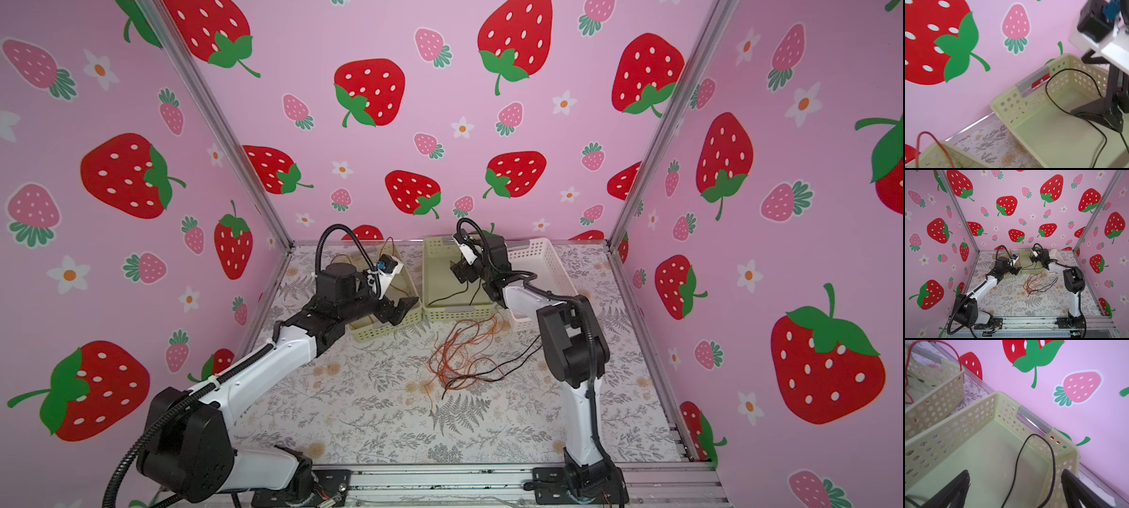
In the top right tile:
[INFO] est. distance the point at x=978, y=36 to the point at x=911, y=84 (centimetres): 14.7
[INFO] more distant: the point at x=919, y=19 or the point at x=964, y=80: point at x=964, y=80
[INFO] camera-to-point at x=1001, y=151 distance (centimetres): 41.3
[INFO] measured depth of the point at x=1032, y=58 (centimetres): 52.2
